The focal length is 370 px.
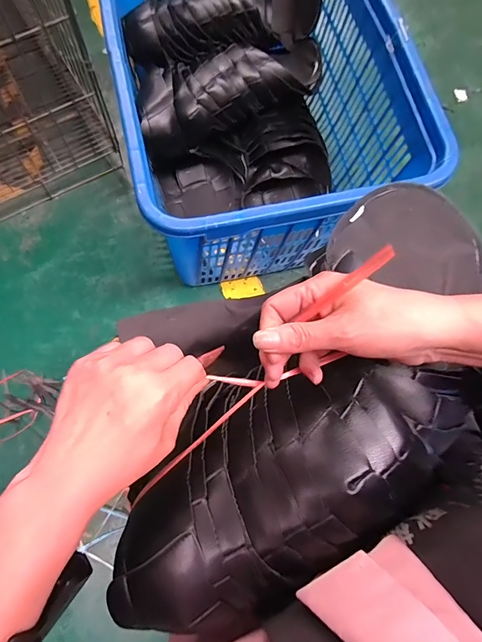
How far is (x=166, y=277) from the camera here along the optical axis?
2.876ft

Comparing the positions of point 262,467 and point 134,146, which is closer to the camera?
point 262,467

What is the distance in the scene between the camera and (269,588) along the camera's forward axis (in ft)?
0.89

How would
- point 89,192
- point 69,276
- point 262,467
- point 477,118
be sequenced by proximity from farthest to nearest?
point 477,118 > point 89,192 > point 69,276 > point 262,467

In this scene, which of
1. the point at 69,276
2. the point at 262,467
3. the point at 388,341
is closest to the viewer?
the point at 388,341

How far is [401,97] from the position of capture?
2.305ft

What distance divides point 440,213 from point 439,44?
43.29 inches

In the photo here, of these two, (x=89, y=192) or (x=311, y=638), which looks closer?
(x=311, y=638)

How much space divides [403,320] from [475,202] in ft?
3.26

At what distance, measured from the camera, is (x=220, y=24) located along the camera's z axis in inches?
31.91

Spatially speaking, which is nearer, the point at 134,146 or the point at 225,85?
the point at 134,146

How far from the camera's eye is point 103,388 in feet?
0.73

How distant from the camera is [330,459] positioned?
0.940 ft

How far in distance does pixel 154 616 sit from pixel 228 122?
3.076 ft

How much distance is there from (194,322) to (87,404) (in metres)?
0.21

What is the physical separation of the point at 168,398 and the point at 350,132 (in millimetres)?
836

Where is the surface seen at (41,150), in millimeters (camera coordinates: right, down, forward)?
(-530, -449, 925)

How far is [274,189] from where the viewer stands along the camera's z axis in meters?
0.94

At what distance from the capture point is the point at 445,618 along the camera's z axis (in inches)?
8.07

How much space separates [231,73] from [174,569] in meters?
0.88

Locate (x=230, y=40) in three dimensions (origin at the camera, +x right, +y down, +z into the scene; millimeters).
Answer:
(-29, -623, 833)

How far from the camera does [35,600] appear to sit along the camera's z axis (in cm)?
19.2

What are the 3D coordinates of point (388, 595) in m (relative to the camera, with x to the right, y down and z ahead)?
(0.082, 0.157, 0.224)
